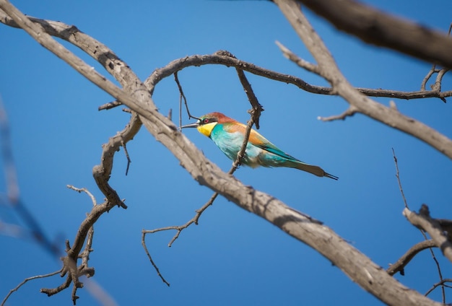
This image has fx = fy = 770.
Input: what depth is the european bee-eater at
Give it in m.
Output: About 1.2 metres.
